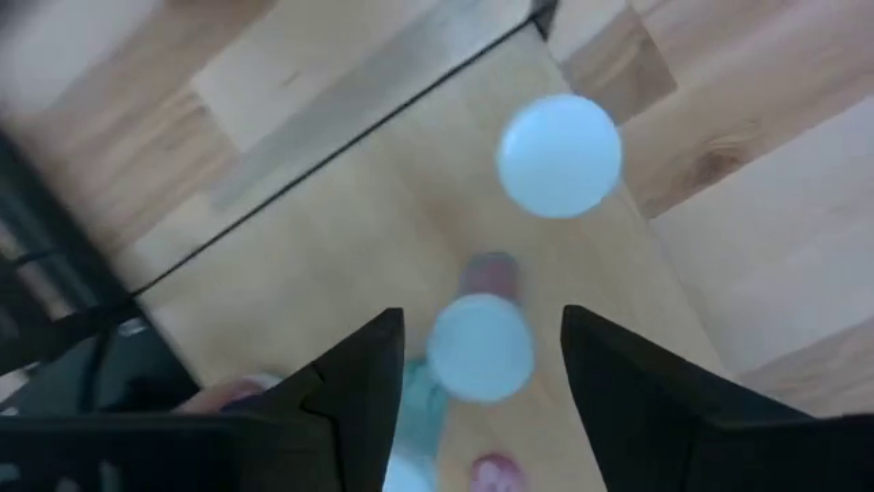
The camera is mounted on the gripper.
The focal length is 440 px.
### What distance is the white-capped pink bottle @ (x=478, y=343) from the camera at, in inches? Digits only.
4.3

